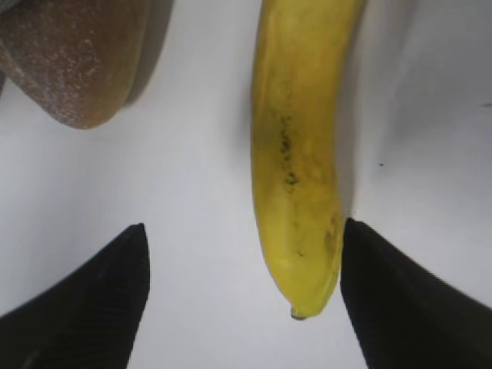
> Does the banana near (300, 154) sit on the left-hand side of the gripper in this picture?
No
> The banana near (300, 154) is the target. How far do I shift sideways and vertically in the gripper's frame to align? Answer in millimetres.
Right: 21mm and up: 21mm
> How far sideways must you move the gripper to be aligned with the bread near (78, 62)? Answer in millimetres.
Left: 62mm
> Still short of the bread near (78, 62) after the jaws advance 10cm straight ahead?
No
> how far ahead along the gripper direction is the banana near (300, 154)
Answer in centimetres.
About 2.8cm
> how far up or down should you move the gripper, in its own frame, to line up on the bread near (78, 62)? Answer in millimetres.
Up: 51mm
